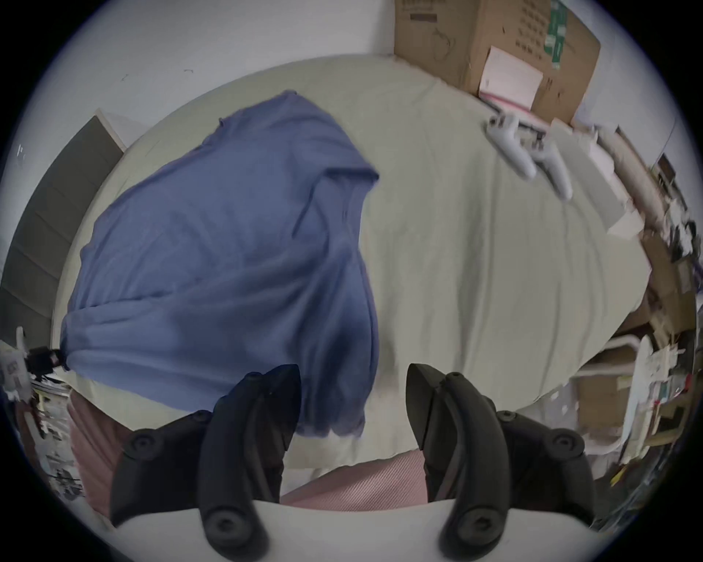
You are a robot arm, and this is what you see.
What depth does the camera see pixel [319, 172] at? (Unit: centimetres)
19.7 centimetres.

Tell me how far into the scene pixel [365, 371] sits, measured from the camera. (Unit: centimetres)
13.2 centimetres.

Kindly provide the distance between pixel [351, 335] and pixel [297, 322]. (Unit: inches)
1.5 inches.

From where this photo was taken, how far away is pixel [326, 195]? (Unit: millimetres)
183 millimetres.

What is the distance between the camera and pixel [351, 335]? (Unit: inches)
5.5 inches.

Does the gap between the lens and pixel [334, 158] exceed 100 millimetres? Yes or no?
Yes.

